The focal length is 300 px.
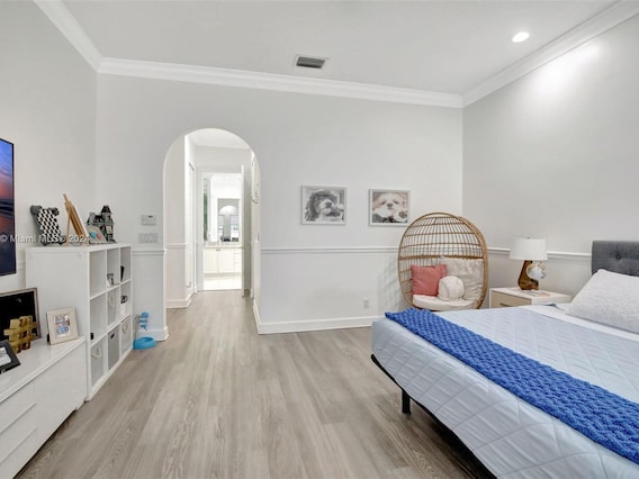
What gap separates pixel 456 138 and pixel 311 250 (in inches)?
95.0

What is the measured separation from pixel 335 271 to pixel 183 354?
182 cm

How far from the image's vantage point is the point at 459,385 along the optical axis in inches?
51.3

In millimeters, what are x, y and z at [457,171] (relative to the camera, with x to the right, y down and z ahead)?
(1790, -886, 4023)

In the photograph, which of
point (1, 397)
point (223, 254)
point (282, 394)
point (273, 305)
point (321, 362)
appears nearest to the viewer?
point (1, 397)

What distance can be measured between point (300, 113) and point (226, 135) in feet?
6.77

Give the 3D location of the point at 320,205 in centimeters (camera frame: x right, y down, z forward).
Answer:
(0, -40, 351)

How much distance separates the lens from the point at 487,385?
4.00 feet

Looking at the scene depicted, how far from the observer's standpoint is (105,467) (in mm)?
1432

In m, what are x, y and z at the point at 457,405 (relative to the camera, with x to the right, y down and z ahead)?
(0.58, 0.70, 1.30)

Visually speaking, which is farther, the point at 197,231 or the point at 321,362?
the point at 197,231

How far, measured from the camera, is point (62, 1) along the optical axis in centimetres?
215

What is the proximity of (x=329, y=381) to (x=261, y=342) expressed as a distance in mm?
1024

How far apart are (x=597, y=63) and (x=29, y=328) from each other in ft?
14.9

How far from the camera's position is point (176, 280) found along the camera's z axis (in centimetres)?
443

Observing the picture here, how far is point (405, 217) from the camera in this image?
3.84m

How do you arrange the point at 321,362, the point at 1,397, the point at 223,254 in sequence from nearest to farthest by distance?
the point at 1,397, the point at 321,362, the point at 223,254

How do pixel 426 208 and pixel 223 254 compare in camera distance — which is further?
pixel 223 254

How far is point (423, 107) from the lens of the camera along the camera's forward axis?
152 inches

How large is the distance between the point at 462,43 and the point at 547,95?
979 mm

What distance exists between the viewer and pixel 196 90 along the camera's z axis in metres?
3.14

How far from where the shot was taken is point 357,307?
3671 mm
